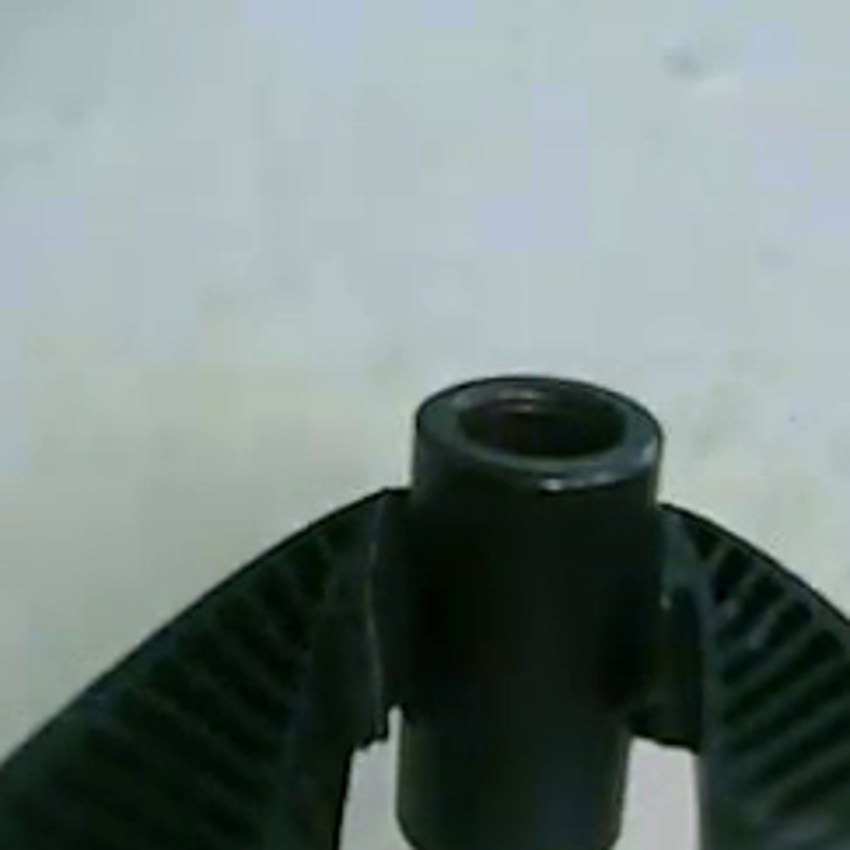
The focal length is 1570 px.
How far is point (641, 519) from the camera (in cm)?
12.8
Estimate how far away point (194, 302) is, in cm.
27.3
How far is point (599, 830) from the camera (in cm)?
13.5
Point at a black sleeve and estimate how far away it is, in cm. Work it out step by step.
Position in the image: (526, 620)
Edges: (379, 631), (659, 631)
Apparent size = 659 - 379 = 280 px
Physical size ≈ 2.3 cm
Distance from the camera = focal length * physical size / apparent size = 1570 * 2.3 / 280 = 12.9 cm
